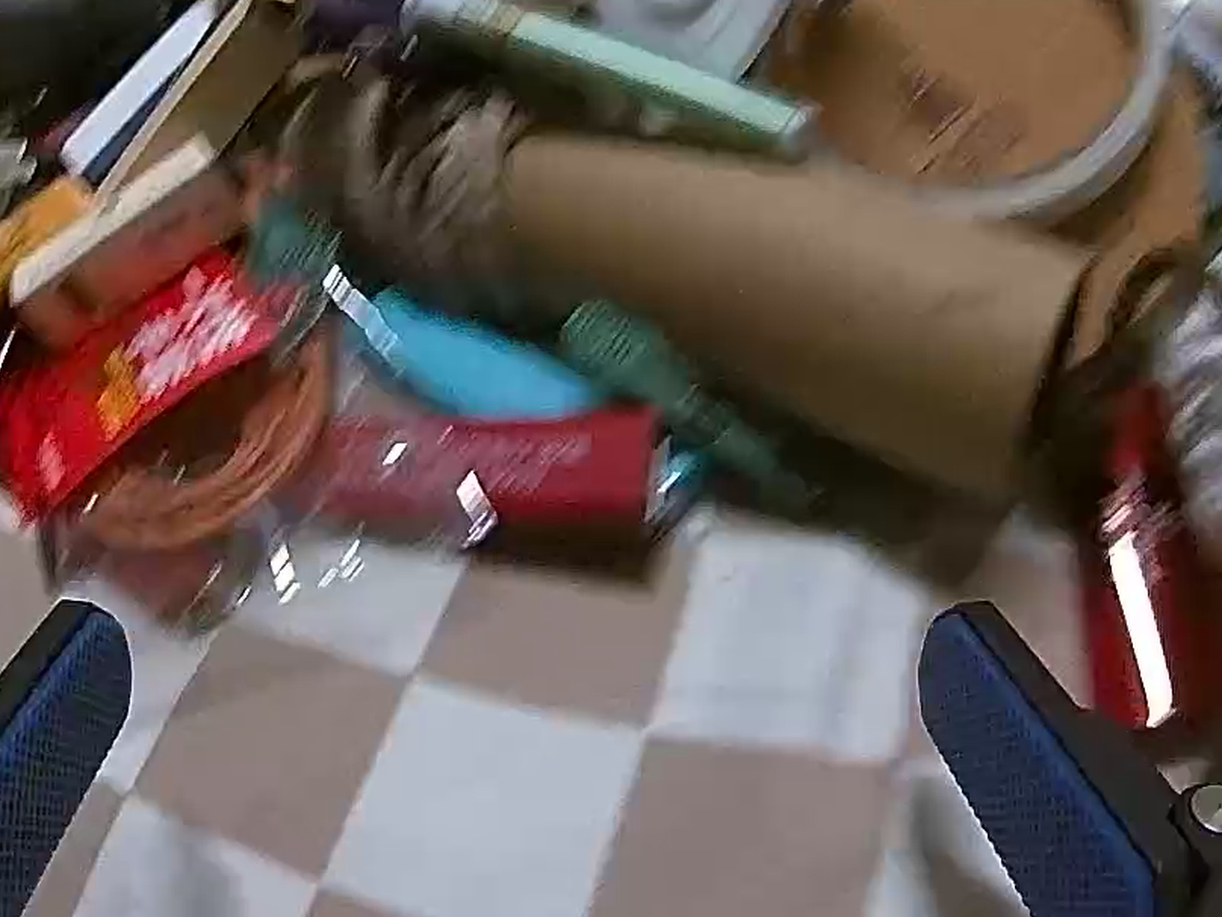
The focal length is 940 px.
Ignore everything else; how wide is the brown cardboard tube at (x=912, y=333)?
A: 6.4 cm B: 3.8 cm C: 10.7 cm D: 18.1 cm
B
